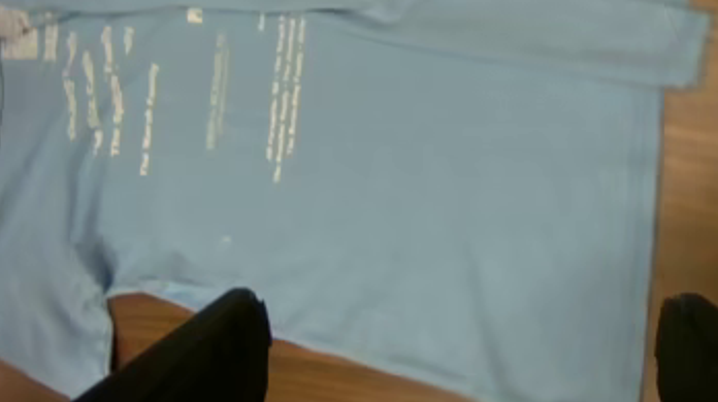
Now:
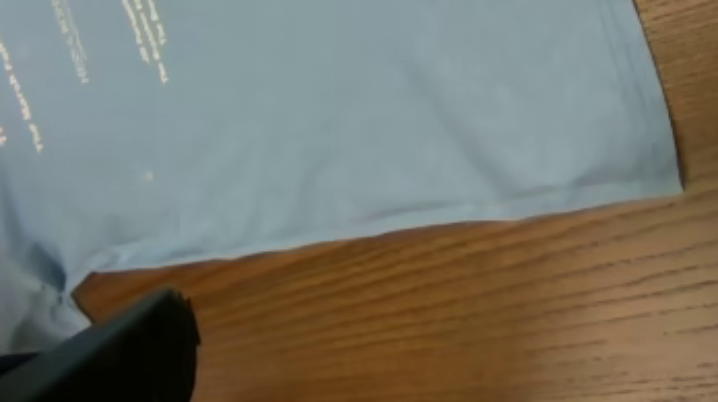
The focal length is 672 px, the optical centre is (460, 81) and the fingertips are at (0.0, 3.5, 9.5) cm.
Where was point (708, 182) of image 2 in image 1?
out of view
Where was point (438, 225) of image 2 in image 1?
[440, 388]
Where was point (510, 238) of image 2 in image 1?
out of view
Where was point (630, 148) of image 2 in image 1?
out of view
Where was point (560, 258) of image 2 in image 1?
out of view
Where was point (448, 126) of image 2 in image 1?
[480, 322]
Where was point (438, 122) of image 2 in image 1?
[473, 316]
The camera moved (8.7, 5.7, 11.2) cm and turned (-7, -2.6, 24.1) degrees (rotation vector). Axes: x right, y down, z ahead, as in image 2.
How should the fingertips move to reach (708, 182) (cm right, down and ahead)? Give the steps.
In image 1: out of view, so can't triangulate
Estimated depth ≈ 28.2 cm
Right of the camera = (x - centre x) * depth / focal length = (708 - 460) * 28.2 / 672 = 10.4 cm
Down from the camera = (y - centre y) * depth / focal length = (182 - 81) * 28.2 / 672 = 4.2 cm
Offset = (right, down, depth) - fingertips = (10.4, 4.2, 28.2) - (0.0, 3.5, 9.5) = (10.4, 0.7, 18.7) cm
Between the fingers? no
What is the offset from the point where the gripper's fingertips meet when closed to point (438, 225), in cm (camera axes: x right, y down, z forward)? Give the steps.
In image 1: (440, 388)
Lens distortion: small
Corrected for the turn = (440, 388) rotated by (7, 2.6, -24.1) degrees = (575, 273)
Disparity in x = 575 - 438 = 137 px
Pixels from centre = 575 - 460 = 115 px
Depth = (focal length * move right - pixels from centre * move ahead) / disparity = (672 * 8.7 - 115 * 11.2) / 137 = (5846.4 - 1288) / 137 = 4558.4 / 137 = 33.3 cm
Right of the camera = (x - centre x) * depth / focal length = (438 - 460) * 33.3 / 672 = -1.1 cm
Down from the camera = (y - centre y) * depth / focal length = (225 - 81) * 33.3 / 672 = 7.1 cm
Offset = (right, down, depth) - fingertips = (-1.1, 7.1, 33.3) - (0.0, 3.5, 9.5) = (-1.1, 3.6, 23.8) cm
Between the fingers? no
